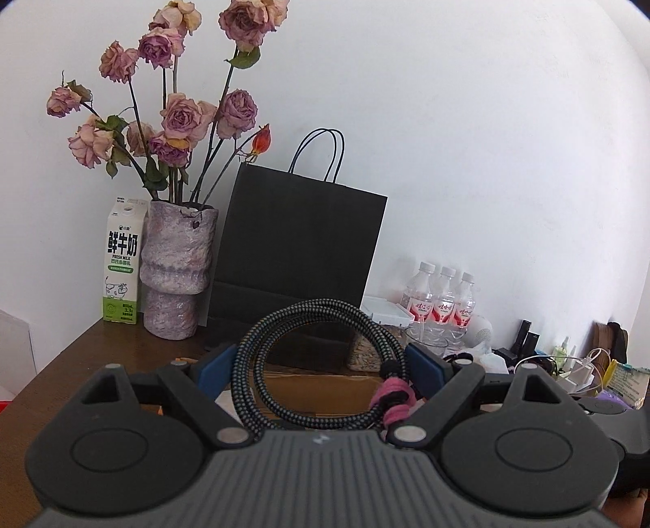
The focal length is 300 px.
Prompt: Report the depth value at pixel (344,239). (in cm)
Response: 50.2

Prompt: Need depth of pixel (334,256) from the camera. (in cm)
Response: 50.6

Prompt: Distance from camera to pixel (548,102) minus distance to pixel (247,291): what is it (cm)?
Response: 12.2

